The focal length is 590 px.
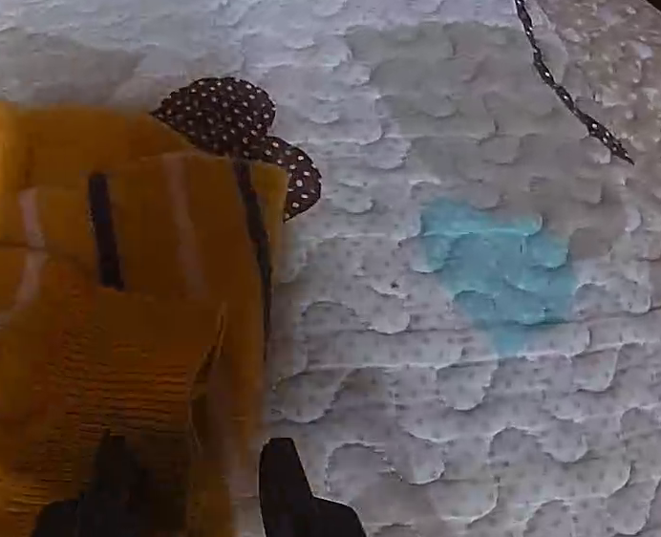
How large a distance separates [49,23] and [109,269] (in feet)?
0.579

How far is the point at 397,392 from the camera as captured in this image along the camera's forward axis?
16.7cm

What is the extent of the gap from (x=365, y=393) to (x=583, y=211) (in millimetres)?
112

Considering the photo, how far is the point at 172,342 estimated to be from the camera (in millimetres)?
130

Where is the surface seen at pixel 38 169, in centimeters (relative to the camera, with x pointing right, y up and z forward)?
(-9.4, 3.4, 17.3)

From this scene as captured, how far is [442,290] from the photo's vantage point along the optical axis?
18.6 cm

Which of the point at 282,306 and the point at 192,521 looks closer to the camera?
the point at 192,521

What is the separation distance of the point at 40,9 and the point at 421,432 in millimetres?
262

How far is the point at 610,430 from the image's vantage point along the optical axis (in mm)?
165

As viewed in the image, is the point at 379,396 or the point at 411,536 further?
the point at 379,396

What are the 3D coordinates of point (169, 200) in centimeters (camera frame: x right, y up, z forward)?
(-4.4, 1.9, 15.7)

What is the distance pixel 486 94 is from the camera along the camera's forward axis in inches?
9.28

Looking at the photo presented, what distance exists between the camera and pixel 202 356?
131 mm

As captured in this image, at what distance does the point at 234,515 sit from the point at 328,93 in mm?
165

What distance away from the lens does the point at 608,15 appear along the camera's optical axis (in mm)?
274

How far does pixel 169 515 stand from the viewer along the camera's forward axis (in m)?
0.112

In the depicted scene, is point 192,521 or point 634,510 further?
point 634,510

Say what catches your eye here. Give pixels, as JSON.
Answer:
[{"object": "folded sleeve cuff", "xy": [144, 503]}]
